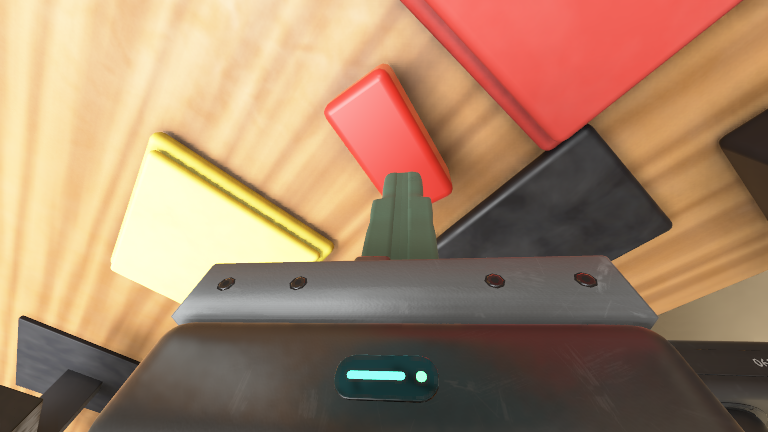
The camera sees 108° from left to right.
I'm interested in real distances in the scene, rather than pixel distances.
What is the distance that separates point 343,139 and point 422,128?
0.067 metres

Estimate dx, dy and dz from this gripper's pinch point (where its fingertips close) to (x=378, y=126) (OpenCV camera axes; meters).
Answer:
(-0.016, -0.053, 0.055)

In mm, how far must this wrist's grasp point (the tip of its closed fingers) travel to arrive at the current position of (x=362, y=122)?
83

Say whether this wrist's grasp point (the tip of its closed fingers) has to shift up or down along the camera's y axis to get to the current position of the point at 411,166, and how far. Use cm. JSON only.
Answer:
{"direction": "up", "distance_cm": 2.5}

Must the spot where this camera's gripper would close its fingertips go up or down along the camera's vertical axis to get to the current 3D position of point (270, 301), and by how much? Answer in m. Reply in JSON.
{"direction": "down", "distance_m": 0.038}

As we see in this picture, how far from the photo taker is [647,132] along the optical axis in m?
0.250

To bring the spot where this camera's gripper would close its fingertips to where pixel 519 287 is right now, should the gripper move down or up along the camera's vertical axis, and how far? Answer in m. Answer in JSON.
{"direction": "down", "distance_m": 0.033}

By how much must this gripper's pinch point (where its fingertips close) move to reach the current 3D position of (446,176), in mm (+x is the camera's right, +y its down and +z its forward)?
(42, -18, 79)

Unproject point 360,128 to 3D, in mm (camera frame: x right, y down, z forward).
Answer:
(-18, -69, 220)

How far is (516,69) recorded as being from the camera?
0.201 metres

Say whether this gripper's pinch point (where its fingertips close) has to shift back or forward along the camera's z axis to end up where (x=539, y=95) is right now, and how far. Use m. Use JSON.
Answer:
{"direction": "forward", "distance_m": 0.046}

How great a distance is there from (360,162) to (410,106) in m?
0.061

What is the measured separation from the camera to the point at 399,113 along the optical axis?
21.1 centimetres

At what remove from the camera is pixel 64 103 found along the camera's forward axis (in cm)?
28.1

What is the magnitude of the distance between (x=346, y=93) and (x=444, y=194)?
115 millimetres

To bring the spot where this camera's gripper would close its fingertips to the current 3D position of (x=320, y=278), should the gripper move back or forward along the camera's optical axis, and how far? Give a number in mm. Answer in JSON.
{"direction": "back", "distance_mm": 87}

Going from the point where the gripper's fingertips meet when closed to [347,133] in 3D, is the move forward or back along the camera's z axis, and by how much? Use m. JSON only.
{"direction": "forward", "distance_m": 0.060}

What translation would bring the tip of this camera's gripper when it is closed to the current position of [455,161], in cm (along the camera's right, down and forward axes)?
(6.0, -3.8, 11.7)

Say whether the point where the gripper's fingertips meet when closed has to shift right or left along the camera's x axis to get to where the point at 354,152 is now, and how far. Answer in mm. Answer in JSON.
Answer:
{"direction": "left", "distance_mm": 36}

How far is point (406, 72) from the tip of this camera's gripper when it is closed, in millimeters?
132
